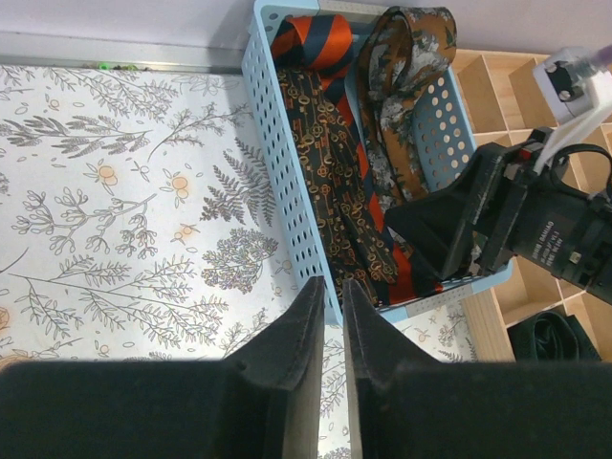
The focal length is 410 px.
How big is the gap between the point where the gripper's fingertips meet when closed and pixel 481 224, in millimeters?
175

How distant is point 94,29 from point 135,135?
0.095 meters

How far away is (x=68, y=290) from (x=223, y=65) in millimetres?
249

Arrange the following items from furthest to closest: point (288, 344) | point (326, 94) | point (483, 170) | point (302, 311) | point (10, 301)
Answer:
1. point (326, 94)
2. point (10, 301)
3. point (483, 170)
4. point (302, 311)
5. point (288, 344)

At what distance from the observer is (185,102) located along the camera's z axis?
0.395m

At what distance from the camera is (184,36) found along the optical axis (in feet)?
1.305

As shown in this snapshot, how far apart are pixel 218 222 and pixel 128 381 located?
0.354m

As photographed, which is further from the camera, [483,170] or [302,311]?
[483,170]

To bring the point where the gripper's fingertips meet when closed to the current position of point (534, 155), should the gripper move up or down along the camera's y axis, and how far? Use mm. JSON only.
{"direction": "up", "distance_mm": 69}

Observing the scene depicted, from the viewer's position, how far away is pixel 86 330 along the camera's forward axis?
1.058 ft

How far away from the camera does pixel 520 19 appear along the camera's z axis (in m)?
0.486

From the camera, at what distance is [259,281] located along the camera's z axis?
38.3 centimetres

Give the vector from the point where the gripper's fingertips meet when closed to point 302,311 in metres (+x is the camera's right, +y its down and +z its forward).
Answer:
(-0.012, 0.001, -0.040)

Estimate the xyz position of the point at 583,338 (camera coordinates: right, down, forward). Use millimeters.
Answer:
(324, 127, 448)

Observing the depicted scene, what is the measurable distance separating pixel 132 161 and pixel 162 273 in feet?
0.329

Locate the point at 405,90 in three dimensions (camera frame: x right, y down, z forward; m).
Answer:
(0.106, -0.147, 0.427)

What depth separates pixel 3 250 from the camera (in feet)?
1.034

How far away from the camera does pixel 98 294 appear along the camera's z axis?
331mm

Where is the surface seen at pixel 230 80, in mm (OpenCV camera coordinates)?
(-74, -148, 419)

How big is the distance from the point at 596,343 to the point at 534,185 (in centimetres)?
42.4

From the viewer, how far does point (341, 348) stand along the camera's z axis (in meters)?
0.399

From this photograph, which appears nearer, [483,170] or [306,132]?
[483,170]

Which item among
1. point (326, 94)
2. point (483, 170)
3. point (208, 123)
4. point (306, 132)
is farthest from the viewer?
point (326, 94)

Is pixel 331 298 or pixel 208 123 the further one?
pixel 208 123

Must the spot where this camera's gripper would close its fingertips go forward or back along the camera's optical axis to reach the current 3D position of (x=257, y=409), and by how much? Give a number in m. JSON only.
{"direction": "back", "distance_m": 0.102}

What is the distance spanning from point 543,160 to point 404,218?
0.360 ft

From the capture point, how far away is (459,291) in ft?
1.199
